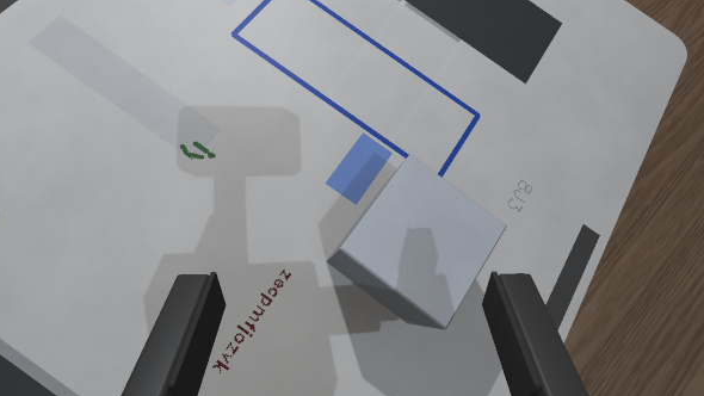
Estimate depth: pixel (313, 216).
20.1 cm
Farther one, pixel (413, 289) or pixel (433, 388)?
pixel (433, 388)
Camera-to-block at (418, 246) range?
15.4 cm
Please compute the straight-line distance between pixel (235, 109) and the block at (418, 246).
12.3 cm
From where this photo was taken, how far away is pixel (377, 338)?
19.1 cm
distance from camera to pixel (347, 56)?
22.8 cm
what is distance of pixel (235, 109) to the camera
20.8 cm
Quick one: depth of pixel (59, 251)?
17.7 cm
